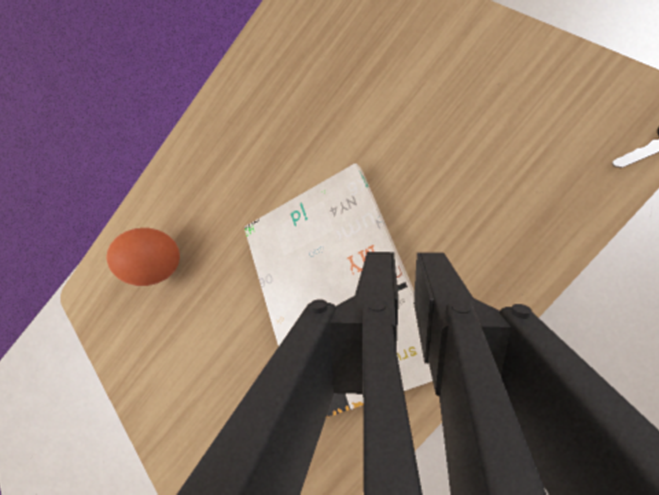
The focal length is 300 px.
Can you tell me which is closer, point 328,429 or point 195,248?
point 328,429

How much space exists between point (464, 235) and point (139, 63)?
2412 millimetres

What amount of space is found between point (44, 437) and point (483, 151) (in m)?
0.562

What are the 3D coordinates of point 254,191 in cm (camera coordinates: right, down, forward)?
(-6.8, -5.5, 30.9)

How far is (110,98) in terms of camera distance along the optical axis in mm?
2068

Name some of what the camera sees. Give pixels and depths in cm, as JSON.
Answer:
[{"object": "book", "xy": [330, 263], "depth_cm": 24.4}, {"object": "ball", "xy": [143, 256], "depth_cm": 29.5}]

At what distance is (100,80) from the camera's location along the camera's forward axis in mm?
2147

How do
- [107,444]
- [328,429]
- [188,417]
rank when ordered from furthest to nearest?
[107,444]
[188,417]
[328,429]

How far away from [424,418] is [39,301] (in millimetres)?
2570

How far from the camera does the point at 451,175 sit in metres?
0.221

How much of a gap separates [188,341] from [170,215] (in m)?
0.138

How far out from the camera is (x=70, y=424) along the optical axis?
1.256 feet

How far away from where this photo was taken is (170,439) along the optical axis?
0.310 metres

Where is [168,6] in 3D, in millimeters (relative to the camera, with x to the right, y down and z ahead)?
(-924, -1442, 1950)

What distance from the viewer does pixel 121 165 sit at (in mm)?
1912

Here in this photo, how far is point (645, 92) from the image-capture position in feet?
0.554

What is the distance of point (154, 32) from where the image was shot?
197.1 cm

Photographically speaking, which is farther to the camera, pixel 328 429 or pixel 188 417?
pixel 188 417
